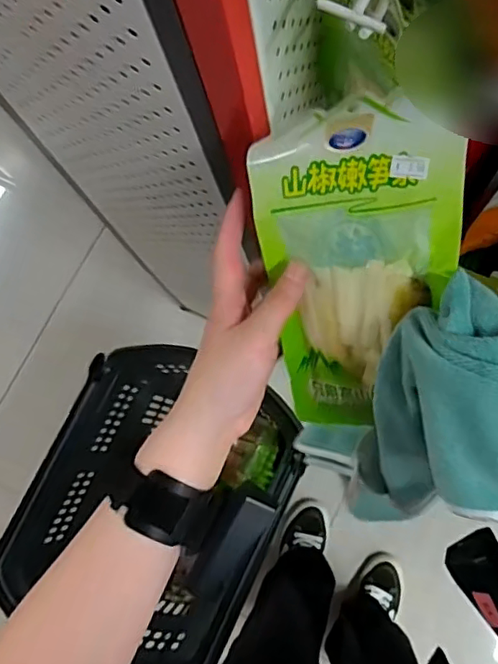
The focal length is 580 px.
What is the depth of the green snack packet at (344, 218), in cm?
35.3
